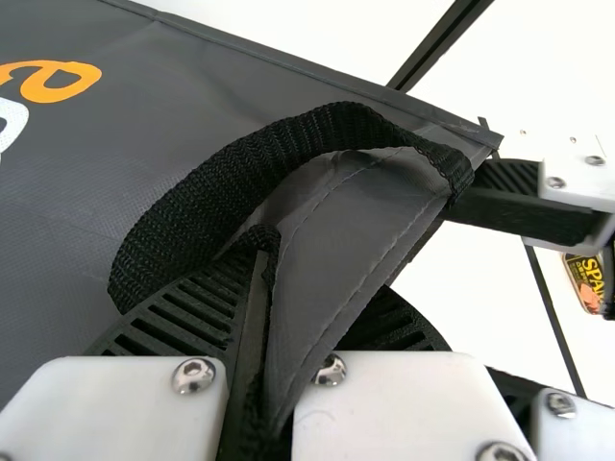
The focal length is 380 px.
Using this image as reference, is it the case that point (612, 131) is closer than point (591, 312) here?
No

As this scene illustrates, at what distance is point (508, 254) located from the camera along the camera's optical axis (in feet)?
1.574

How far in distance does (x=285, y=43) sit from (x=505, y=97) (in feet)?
1.100

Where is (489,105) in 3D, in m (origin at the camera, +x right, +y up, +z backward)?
(0.265, 0.174, -0.541)

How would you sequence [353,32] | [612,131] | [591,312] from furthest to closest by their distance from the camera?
[612,131], [591,312], [353,32]

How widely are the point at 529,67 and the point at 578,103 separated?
0.545 ft

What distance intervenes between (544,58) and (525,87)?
0.053 meters

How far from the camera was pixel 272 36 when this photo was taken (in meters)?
0.395

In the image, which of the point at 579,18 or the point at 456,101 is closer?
the point at 579,18

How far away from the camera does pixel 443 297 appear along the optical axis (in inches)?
16.35

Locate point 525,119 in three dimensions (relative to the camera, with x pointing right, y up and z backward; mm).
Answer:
(347, 168, -593)

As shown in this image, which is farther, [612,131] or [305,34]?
[612,131]

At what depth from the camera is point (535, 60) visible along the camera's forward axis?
1.545 feet

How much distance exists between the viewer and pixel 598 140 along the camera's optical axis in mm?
678

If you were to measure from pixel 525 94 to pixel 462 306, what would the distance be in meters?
0.330

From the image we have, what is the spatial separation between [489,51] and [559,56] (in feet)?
0.352

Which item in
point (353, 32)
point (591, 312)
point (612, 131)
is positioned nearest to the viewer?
point (353, 32)

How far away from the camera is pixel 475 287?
1.436ft

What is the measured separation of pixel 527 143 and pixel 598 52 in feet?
0.476

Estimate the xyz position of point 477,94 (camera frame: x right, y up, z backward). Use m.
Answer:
(0.233, 0.179, -0.512)

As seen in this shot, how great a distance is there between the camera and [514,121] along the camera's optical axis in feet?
1.938

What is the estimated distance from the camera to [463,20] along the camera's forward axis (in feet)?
1.293

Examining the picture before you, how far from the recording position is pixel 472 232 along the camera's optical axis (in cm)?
46.8
